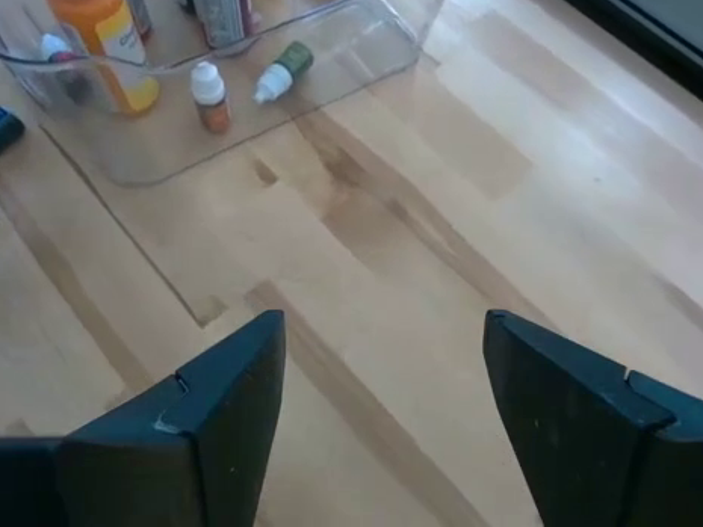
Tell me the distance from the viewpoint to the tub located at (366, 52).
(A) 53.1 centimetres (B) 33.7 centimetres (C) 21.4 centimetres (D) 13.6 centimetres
(B)
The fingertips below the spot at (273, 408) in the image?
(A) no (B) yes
(A)
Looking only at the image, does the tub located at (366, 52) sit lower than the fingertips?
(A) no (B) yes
(A)
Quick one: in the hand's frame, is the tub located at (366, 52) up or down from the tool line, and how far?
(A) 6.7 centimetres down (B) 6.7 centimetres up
(B)
